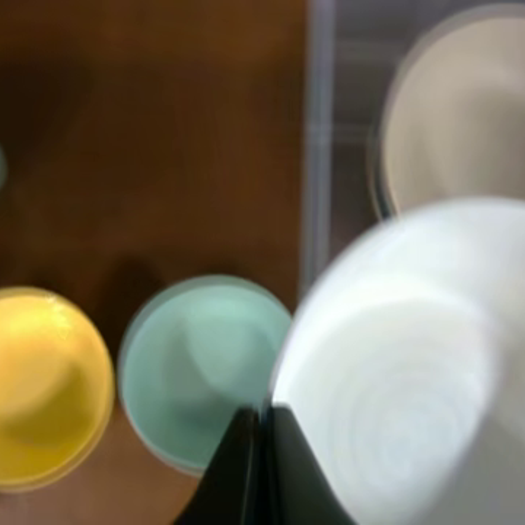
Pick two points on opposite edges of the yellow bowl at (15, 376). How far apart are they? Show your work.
Physical span ≈ 11.7 cm
Edge pixels: (15, 288), (15, 490)
Span in the image = 490 − 288 = 202 px
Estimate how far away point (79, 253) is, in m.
0.36
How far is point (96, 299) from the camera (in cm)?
35.6
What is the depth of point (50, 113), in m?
0.38
